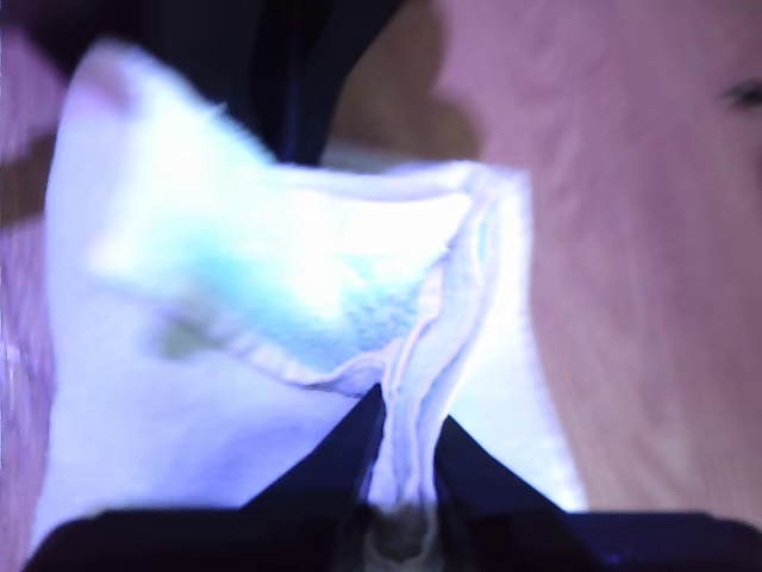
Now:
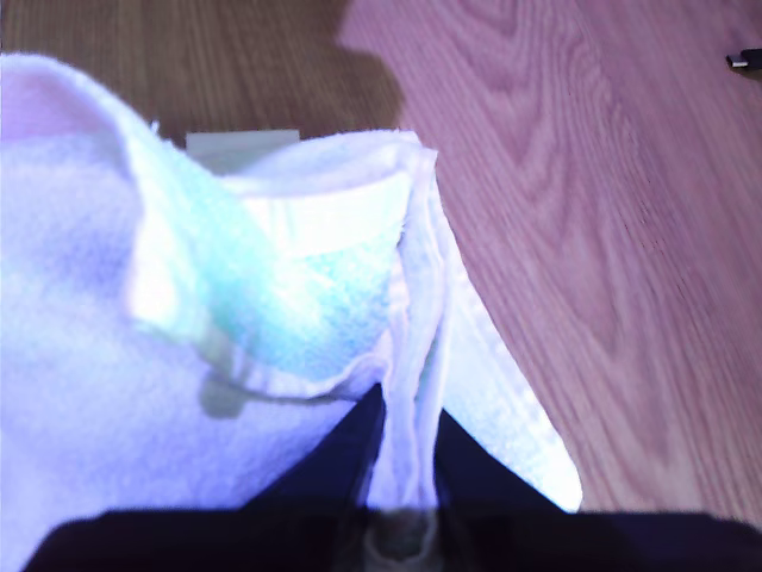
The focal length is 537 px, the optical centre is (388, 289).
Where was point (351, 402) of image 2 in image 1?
moved
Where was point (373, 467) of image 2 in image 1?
on the gripper
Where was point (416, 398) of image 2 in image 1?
moved
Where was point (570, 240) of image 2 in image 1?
[595, 245]
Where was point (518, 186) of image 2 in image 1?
[553, 194]
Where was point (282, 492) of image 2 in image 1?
on the gripper
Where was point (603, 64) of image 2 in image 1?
[630, 93]
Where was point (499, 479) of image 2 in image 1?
on the gripper
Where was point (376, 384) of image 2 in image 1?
moved
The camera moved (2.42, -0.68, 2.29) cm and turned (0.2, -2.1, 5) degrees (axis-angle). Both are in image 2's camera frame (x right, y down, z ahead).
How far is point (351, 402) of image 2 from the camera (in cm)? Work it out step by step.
Match in image 1: it moved, so can't triangulate
Estimated depth ≈ 12.4 cm
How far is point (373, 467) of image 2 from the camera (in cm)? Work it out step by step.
Match in image 1: it moves with the camera, so can't triangulate
Estimated depth ≈ 10.1 cm
